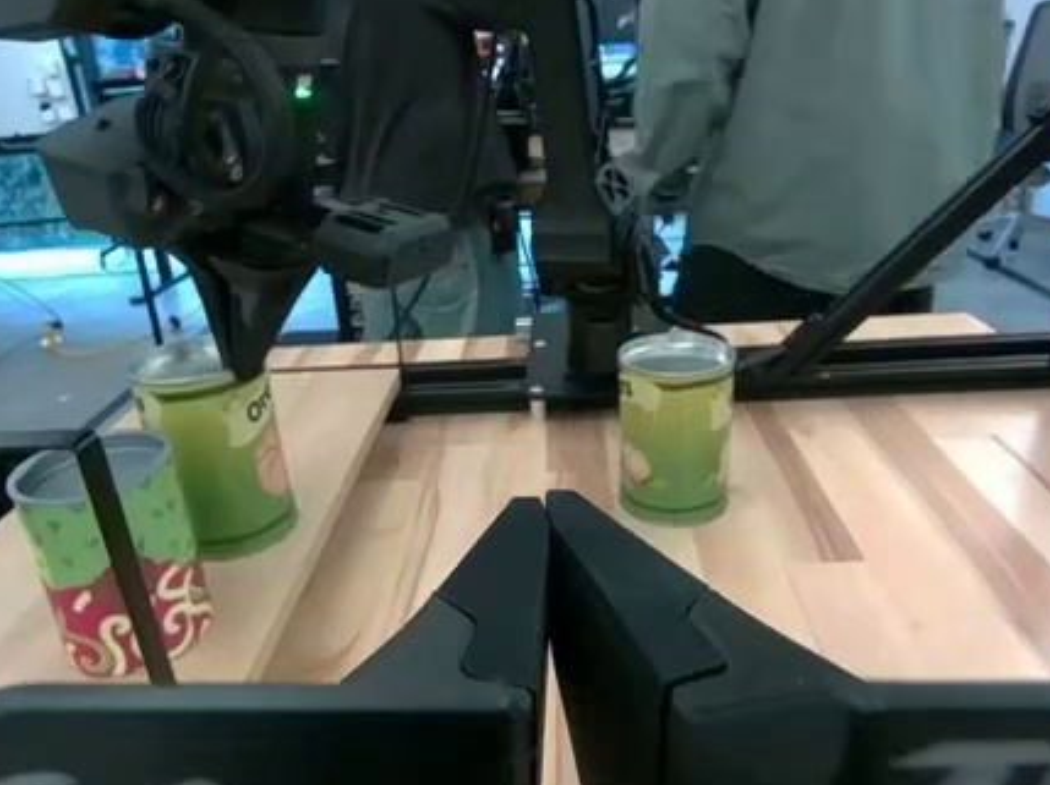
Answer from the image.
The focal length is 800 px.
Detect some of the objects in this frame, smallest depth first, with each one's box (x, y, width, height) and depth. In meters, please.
1. green and red cup: [7, 433, 206, 244], 0.308 m
2. green can: [132, 340, 167, 220], 0.384 m

